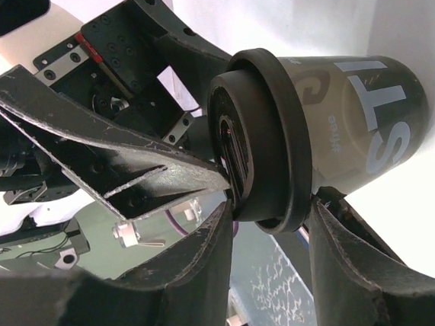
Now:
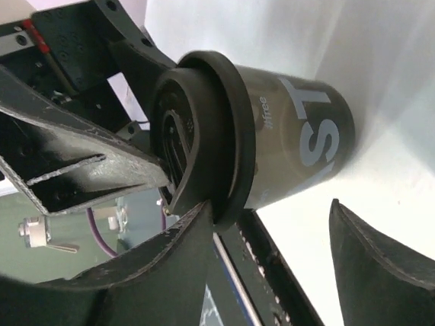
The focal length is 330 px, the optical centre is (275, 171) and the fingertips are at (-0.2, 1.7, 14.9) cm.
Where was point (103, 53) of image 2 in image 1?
[149, 50]
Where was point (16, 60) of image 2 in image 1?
[75, 76]
